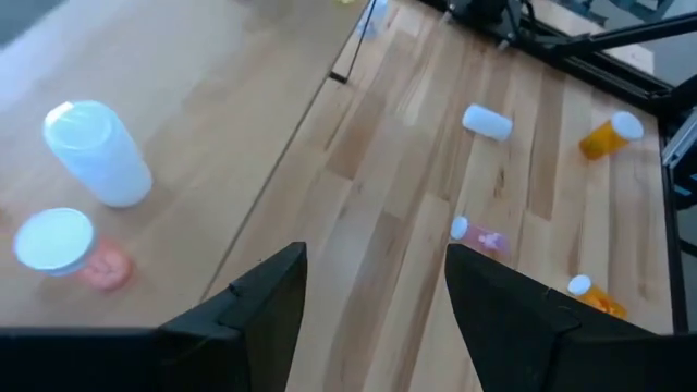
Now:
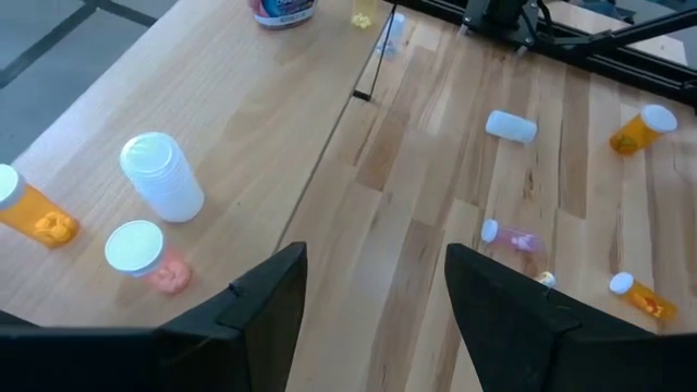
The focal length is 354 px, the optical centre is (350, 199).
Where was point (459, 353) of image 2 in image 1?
[420, 350]
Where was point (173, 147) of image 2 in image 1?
[113, 121]
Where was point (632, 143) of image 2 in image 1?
[599, 148]
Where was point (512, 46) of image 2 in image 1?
[494, 39]
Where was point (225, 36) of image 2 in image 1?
out of view
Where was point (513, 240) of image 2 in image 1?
[481, 238]
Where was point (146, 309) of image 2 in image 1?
[75, 307]
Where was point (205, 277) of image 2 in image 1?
[149, 271]
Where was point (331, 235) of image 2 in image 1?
[296, 224]
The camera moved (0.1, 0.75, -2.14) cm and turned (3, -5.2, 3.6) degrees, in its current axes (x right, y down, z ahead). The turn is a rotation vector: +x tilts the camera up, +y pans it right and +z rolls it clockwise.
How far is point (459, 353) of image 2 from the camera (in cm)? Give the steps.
Same point in image 1: (420, 350)
Lens distortion: small
Without the rotation = (420, 350) rotated by (-3, 5.2, -3.6) degrees = (467, 370)
Shift in y = 370 - 353 = 17 px
Pixels from centre = 370 - 199 = 171 px
Depth = (focal length * move down - pixels from centre * move ahead) / shift = (354 * 0.75 - 171 * (-2.14)) / 17 = (265.5 - (-365.94)) / 17 = 631.44 / 17 = 37.1 cm
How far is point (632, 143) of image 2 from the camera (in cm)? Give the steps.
Same point in image 1: (599, 148)
Lens distortion: small
Without the rotation = (599, 148) rotated by (-3, 5.2, -3.6) degrees = (645, 146)
Shift in x = 645 - 632 = 13 px
Pixels from centre = 645 - 350 = 295 px
Depth = (focal length * move right - pixels from centre * move ahead) / shift = (354 * 0.1 - 295 * (-2.14)) / 13 = (35.4 - (-631.3)) / 13 = 666.7 / 13 = 51.3 cm
